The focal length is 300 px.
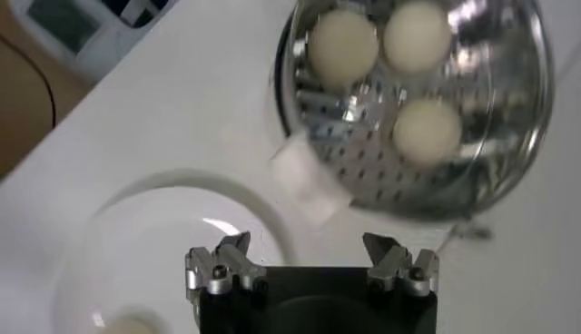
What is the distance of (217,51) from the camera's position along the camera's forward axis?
453mm

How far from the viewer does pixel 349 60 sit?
30.9 centimetres

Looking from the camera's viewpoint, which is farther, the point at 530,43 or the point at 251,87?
the point at 251,87

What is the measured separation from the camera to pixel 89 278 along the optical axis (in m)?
0.42

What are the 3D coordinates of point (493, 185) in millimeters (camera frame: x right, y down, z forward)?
(218, 19, 322)

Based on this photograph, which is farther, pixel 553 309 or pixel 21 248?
pixel 553 309

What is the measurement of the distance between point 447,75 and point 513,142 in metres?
0.11

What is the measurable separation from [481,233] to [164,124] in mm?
595

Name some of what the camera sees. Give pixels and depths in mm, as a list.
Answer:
- plate (162, 254): 440 mm
- steamer (535, 100): 317 mm

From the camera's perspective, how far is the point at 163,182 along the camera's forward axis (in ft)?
1.44

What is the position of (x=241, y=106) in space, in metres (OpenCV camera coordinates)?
(-0.082, -0.096, 0.462)

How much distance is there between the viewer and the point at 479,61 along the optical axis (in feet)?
1.21

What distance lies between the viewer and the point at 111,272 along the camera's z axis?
425 millimetres

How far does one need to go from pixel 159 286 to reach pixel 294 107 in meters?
0.33

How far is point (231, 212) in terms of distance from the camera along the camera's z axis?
45.1 centimetres

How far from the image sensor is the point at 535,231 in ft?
1.94

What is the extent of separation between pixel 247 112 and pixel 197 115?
75 millimetres

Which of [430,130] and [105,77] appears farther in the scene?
[105,77]
